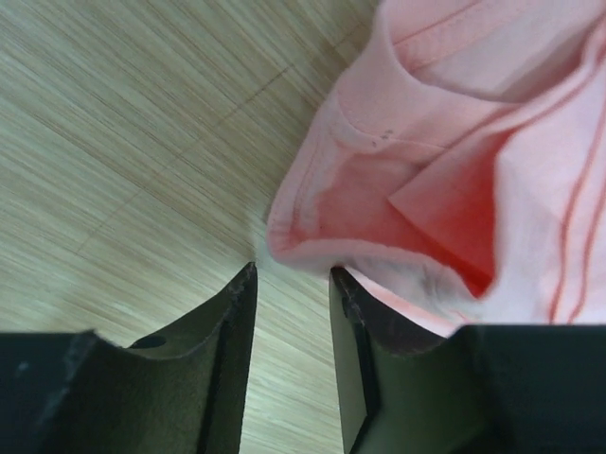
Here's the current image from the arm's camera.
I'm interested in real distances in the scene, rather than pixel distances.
point-to-point distance the point at (x=296, y=376)–the point at (x=562, y=268):
13.6 cm
the point at (x=562, y=268) z distance from camera:
15.5 cm
the point at (x=515, y=64) depth (from camera):
11.6 cm
the point at (x=296, y=376) distance from viewpoint:
19.8 cm
Distance (the point at (x=515, y=64), the point at (x=343, y=38)):
5.5 cm
lens-to-point at (x=522, y=128) distance:
12.3 cm
